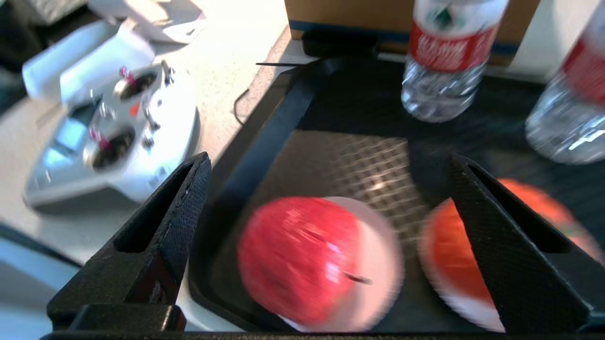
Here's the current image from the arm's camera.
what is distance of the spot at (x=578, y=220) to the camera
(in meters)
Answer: Roughly 0.220 m.
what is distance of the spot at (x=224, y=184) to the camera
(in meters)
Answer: Roughly 0.262 m.
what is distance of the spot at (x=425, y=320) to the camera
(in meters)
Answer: Roughly 0.200 m.
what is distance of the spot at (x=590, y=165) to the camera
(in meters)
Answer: Roughly 0.243 m.
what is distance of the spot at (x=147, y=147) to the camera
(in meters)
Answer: Roughly 0.265 m.
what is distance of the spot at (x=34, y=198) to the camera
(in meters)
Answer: Roughly 0.276 m.
